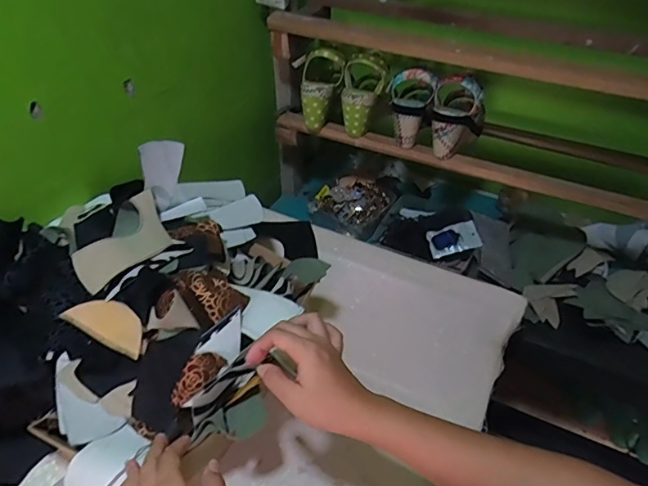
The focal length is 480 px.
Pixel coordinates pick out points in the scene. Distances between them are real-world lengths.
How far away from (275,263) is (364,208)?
1.339ft

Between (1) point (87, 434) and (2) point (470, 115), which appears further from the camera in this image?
(2) point (470, 115)

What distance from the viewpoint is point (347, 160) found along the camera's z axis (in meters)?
1.343

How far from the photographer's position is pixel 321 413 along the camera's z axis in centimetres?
41.5

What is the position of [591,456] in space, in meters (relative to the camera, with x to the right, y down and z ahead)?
(0.659, 0.526, 1.192)

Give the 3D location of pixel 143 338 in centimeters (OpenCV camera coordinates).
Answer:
(-19.6, 10.4, 52.7)

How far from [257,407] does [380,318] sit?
0.285 m

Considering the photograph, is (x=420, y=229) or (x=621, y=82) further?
(x=420, y=229)

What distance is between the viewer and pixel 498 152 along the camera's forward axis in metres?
1.031

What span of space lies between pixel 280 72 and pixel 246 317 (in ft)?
2.046

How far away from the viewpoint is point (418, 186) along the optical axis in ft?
4.147

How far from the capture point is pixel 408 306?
2.485 ft

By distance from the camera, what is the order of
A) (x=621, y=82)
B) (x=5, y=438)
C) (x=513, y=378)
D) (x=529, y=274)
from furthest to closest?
(x=513, y=378)
(x=529, y=274)
(x=621, y=82)
(x=5, y=438)

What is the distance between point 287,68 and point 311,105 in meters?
0.125

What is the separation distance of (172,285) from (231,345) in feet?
0.307

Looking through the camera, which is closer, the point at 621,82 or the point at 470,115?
the point at 621,82

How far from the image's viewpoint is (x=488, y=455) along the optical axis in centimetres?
38.6

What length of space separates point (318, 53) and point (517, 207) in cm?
59.8

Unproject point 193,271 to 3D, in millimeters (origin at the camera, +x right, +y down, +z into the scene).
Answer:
(-155, 33, 574)

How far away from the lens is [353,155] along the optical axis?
1.323m

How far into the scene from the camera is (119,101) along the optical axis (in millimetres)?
715

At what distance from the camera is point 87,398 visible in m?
0.519

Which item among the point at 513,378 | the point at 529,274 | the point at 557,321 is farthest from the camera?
the point at 513,378
